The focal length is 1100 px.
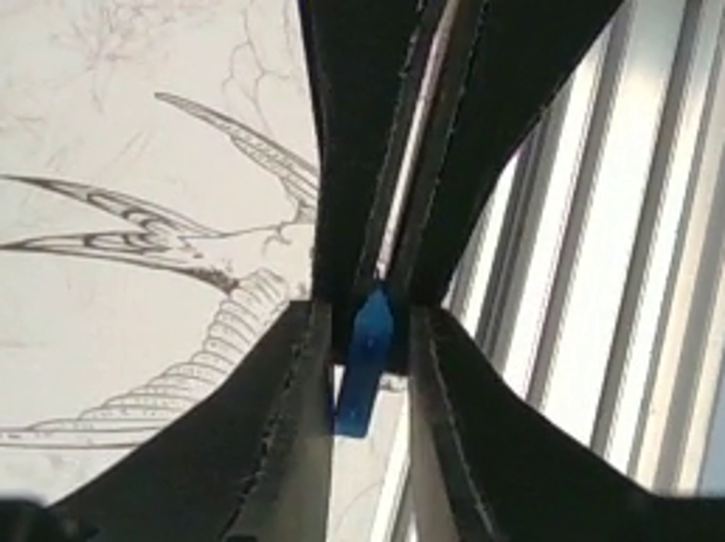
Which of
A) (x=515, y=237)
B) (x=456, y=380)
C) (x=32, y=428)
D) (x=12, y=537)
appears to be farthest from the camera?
(x=515, y=237)

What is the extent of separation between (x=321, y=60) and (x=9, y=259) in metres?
0.24

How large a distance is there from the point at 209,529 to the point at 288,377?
3.8 centimetres

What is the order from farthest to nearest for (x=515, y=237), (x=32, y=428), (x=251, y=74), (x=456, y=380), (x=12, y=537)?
(x=515, y=237), (x=251, y=74), (x=32, y=428), (x=456, y=380), (x=12, y=537)

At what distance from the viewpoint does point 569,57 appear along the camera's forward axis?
0.12 m

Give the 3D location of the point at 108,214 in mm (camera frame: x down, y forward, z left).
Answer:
(-18, 355, 82)

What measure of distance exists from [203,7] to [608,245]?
171mm

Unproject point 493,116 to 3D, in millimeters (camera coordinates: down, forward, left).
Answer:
(-18, 129, -15)

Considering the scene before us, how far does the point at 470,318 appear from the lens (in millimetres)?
395

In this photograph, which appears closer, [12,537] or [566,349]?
[12,537]

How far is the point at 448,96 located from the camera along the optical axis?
0.424 ft

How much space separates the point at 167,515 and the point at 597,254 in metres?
0.35

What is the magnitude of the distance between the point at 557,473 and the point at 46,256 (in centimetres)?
28.5

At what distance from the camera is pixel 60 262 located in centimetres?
35.0

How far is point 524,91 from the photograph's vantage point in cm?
12.6

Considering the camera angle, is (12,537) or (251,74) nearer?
(12,537)

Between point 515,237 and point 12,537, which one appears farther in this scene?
point 515,237

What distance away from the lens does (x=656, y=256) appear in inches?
16.35

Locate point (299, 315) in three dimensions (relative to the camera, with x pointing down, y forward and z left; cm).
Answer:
(0.5, 13.8, 0.8)

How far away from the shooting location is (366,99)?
12.9 cm

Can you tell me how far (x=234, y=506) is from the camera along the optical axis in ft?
0.27

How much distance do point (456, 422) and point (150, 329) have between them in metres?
0.27

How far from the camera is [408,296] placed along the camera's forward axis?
14.8 cm
